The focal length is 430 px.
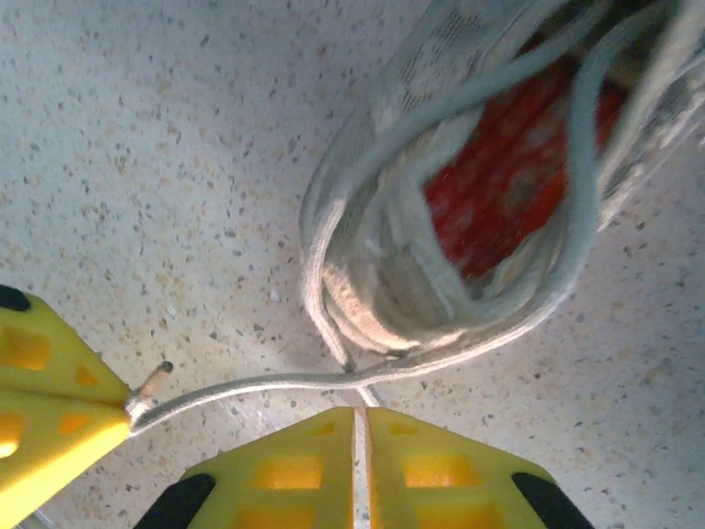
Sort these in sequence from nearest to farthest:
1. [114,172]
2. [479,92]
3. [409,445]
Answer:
[409,445] → [479,92] → [114,172]

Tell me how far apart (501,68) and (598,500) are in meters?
0.15

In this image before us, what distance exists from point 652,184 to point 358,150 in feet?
0.38

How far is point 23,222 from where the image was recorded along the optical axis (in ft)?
0.57

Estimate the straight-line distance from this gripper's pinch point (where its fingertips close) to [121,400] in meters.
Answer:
0.06

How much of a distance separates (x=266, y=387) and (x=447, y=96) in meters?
0.12

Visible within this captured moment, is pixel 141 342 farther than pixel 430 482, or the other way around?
pixel 141 342

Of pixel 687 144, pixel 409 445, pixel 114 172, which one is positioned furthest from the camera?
pixel 114 172

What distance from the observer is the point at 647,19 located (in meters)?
0.09

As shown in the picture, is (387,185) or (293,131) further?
(293,131)

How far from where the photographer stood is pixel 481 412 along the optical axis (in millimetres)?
156

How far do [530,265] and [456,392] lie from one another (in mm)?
85

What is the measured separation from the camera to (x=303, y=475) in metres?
0.07

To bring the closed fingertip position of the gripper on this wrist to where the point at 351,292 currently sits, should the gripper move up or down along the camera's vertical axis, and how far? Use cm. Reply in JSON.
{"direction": "up", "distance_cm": 2.9}

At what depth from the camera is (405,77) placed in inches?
4.08

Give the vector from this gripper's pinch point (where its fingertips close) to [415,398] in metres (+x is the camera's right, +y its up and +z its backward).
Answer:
(0.021, -0.013, -0.065)

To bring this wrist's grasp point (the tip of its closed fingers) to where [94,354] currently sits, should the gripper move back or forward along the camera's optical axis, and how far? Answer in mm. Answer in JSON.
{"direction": "forward", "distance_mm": 19}

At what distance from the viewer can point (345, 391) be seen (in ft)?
0.53

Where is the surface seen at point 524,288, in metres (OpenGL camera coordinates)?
(0.033, -0.004, -0.084)

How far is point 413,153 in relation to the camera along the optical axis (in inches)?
3.94

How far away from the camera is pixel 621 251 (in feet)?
0.50

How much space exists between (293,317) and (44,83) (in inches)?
5.56

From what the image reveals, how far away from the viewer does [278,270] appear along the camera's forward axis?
164mm

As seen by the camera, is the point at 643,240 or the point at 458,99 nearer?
the point at 458,99

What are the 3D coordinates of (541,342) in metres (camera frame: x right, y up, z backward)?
(0.067, -0.026, -0.154)

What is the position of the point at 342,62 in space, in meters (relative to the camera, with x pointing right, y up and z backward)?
(-0.005, 0.079, -0.163)

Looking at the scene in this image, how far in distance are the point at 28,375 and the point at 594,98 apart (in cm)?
13.6
